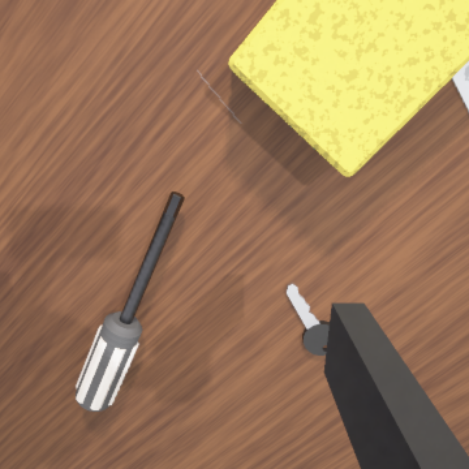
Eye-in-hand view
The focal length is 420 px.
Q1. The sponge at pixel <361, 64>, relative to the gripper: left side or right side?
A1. Right

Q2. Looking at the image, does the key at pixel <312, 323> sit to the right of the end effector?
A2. Yep

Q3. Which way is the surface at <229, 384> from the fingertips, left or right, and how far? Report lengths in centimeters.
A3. Right by 2.8 centimeters

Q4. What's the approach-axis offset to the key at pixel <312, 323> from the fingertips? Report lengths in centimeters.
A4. Approximately 7.8 centimeters

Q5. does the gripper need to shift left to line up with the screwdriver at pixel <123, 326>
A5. Yep

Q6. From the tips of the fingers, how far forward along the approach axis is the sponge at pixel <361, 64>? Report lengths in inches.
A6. Approximately 2.0 inches

